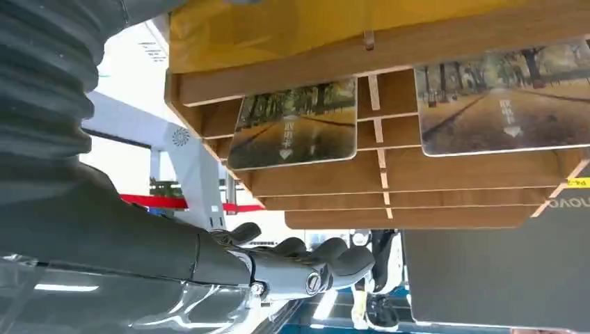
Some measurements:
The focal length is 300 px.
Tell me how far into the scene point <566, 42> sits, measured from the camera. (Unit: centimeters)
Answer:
10.5 centimeters
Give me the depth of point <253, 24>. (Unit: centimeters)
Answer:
13.8 centimeters
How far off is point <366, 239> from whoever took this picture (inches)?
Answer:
74.9 inches
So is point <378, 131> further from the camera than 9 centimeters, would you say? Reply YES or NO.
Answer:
YES
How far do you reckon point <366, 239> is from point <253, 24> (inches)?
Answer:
74.6 inches
